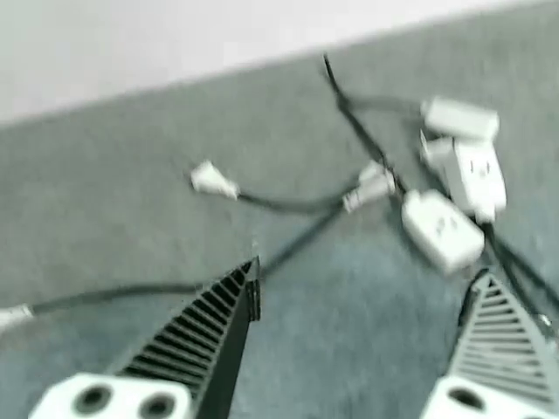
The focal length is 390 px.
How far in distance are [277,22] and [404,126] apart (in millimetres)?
172

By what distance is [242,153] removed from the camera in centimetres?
35.2

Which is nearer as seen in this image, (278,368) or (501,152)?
(278,368)

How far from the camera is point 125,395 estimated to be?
0.071 meters

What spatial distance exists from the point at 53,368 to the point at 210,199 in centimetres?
16.4

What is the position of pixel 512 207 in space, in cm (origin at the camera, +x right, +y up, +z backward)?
(15.8, 0.2, -26.9)

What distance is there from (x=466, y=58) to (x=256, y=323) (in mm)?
301

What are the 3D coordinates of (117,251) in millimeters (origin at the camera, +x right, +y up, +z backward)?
(-130, -34, -319)

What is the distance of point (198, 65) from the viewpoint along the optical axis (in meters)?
0.425

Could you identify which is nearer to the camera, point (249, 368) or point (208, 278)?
point (249, 368)

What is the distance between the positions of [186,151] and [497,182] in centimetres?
25.7

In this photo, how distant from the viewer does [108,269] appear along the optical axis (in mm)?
311

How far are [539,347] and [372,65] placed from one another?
13.63 inches

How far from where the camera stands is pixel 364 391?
8.87 inches

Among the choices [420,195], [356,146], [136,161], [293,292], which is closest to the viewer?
[293,292]

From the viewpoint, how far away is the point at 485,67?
1.149 feet

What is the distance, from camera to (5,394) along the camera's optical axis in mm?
271

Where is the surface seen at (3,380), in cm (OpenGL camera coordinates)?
(-19.5, -12.0, -27.7)

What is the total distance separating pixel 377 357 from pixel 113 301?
0.628 feet

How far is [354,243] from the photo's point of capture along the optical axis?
0.279m

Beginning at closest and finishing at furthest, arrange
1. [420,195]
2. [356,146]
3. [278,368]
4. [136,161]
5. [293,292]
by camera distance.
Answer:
[278,368], [293,292], [420,195], [356,146], [136,161]

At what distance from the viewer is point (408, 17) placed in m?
0.401

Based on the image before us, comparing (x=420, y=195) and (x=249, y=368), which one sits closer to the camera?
(x=249, y=368)
